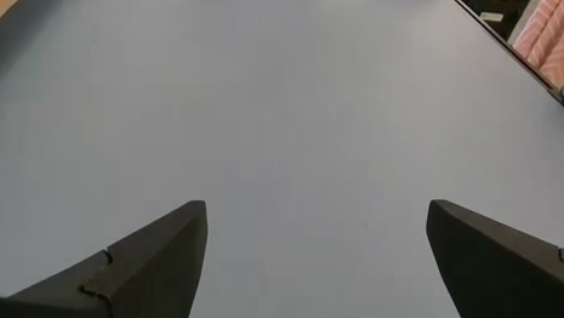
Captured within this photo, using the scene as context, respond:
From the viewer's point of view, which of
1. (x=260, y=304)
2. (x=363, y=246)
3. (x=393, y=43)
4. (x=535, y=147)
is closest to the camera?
(x=260, y=304)

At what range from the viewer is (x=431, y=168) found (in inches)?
11.62

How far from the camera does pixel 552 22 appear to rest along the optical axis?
85.72 inches

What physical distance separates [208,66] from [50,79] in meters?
0.128

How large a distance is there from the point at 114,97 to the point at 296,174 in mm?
155

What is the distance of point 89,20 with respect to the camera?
0.388 metres

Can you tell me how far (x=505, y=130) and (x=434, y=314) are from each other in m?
0.217

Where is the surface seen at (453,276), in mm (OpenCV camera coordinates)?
(41, 28, 94)

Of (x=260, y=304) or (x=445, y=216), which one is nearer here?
(x=445, y=216)

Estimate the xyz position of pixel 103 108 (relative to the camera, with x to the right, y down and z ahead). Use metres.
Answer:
(-0.133, -0.038, 0.291)

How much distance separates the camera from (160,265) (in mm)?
75

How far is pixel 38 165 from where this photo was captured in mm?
241

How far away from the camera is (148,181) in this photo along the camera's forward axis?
0.802 feet

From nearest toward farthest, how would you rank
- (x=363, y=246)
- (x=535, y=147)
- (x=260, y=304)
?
(x=260, y=304) < (x=363, y=246) < (x=535, y=147)

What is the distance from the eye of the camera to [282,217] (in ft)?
0.783

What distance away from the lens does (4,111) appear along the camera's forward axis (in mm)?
273

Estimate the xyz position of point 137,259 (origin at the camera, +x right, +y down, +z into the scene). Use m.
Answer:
(-0.026, 0.018, 0.071)

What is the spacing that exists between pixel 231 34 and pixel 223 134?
0.161 meters

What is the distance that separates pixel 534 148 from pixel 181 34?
13.52 inches

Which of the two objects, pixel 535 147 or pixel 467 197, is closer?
pixel 467 197

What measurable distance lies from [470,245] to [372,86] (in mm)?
301

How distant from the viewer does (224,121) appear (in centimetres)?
30.0

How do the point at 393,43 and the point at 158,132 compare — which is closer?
the point at 158,132
